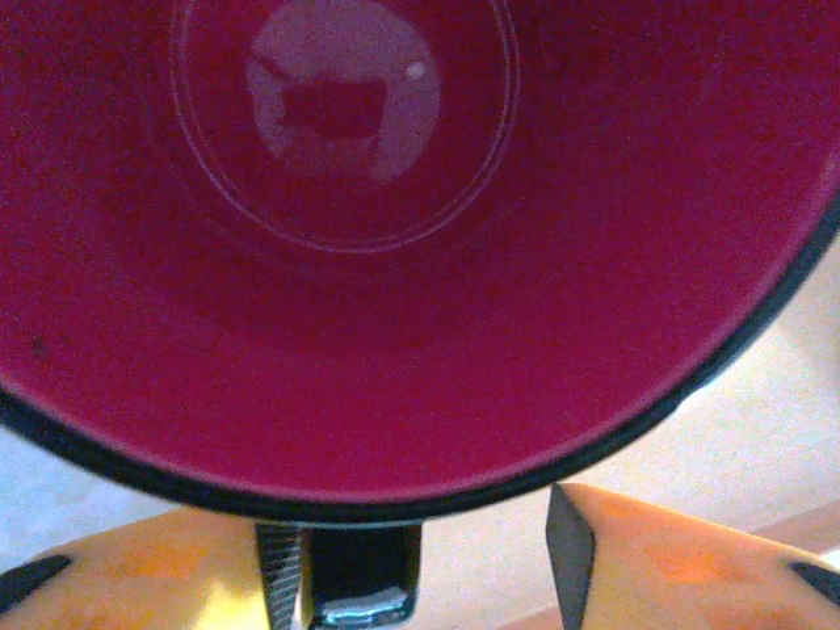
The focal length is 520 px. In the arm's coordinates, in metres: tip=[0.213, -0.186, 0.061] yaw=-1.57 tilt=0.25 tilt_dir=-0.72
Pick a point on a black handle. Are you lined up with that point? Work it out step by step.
Black handle: pixel (348, 571)
Where the gripper would land: (398, 374)
Gap right in the image: about -0.014 m
Gap up in the image: about 0.009 m, after correcting for the viewing angle (in raw pixels, the point is below the landing spot)
Image right, in the arm's axes = (cos(yaw), sin(yaw)) = (cos(-1.57), sin(-1.57)) = (0.001, -1.000)
Image up, in the arm's axes = (-sin(yaw), cos(yaw)) = (1.000, 0.001)
Move = gap right * image right + gap up * image up = -0.014 * (0.001, -1.000) + 0.009 * (1.000, 0.001) = (0.009, 0.014) m
New position = tip + move = (0.213, -0.186) + (0.009, 0.014) = (0.222, -0.172) m
Length of the move = sqrt(0.009^2 + 0.014^2) = 0.017 m
Lined up (within 0.02 m)? 0.017 < 0.02, so yes
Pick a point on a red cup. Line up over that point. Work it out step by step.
Red cup: pixel (395, 197)
Where the gripper would land: (398, 374)
Gap right in the image: about -0.001 m
Gap up in the image: about 0.046 m
Image right, in the arm's axes = (cos(yaw), sin(yaw)) = (cos(-1.57), sin(-1.57)) = (0.001, -1.000)
Image up, in the arm's axes = (-sin(yaw), cos(yaw)) = (1.000, 0.001)
Move = gap right * image right + gap up * image up = -0.001 * (0.001, -1.000) + 0.046 * (1.000, 0.001) = (0.046, 0.001) m
New position = tip + move = (0.213, -0.186) + (0.046, 0.001) = (0.259, -0.185) m
Length of the move = sqrt(0.046^2 + 0.001^2) = 0.046 m
Lined up before the move (within 0.02 m)? 0.046 >= 0.02, so no
